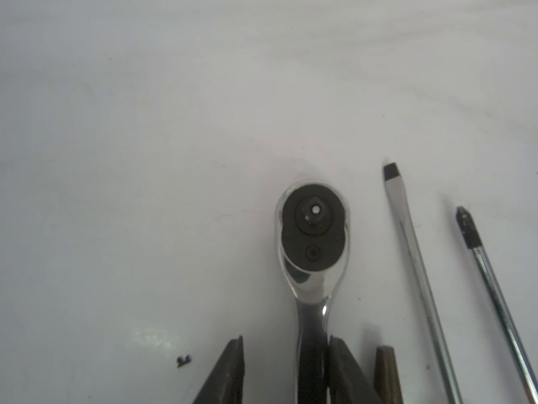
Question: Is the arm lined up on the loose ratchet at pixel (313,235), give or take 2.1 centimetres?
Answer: Nope.

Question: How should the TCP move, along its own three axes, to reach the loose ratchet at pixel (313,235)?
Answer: Right 1.0 centimetres / up 3.6 centimetres / forward 1.7 centimetres.

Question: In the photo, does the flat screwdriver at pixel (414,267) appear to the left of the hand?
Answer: Nope.

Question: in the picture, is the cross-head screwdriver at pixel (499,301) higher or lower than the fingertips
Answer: Higher.

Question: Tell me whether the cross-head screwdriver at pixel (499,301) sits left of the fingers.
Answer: Nope.

